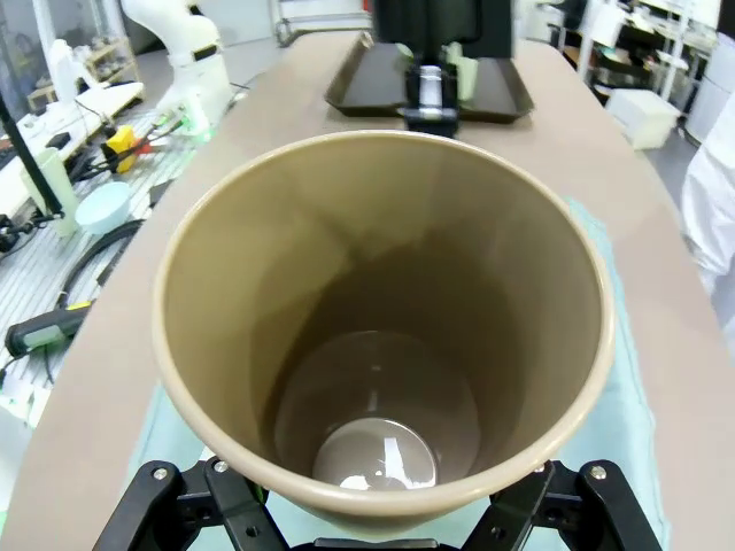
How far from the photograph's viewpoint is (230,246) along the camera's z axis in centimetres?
10.3

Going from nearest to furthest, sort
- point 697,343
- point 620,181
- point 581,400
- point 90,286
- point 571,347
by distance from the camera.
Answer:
point 581,400
point 571,347
point 697,343
point 620,181
point 90,286

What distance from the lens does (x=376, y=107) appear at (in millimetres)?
508

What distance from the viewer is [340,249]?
0.132m

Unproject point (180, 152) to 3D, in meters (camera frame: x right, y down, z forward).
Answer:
(-0.409, -0.284, 0.792)

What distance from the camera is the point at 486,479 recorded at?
0.056 meters

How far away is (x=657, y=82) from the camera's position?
2095 mm

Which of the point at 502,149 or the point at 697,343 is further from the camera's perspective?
the point at 502,149

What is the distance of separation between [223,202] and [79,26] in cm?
391.7

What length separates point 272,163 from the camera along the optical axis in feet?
0.342

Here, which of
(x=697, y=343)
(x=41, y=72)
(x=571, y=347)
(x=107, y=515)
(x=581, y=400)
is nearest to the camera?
(x=581, y=400)

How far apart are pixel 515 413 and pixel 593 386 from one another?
0.051 metres

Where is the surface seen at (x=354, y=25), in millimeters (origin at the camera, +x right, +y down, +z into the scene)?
(-193, -2623, 3647)

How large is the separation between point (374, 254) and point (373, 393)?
0.064 meters

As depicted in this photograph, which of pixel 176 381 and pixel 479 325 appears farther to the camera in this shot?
pixel 479 325

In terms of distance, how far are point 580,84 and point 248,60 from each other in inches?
135.44

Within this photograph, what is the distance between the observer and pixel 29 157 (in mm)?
465

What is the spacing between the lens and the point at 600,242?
1.162 feet

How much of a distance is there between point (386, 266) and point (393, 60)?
0.671 meters

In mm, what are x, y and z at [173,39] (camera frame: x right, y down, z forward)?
(-395, -487, 658)

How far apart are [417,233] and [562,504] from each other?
0.293ft

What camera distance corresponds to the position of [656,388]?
25.8 centimetres

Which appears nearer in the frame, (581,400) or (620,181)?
(581,400)
